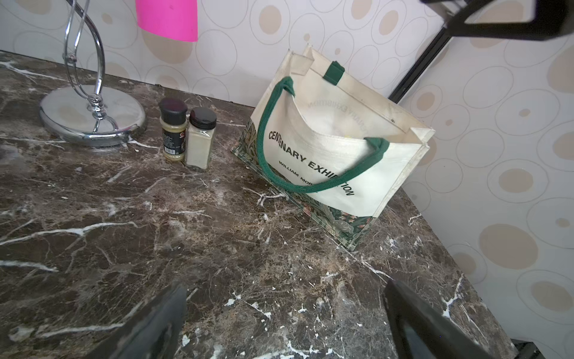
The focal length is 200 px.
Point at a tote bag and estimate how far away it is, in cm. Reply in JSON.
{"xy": [335, 145], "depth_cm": 26.5}
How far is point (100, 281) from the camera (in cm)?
24.0
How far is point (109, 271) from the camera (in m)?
0.25
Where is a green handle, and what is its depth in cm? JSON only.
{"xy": [379, 144], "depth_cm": 26.1}
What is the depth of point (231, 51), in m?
0.53
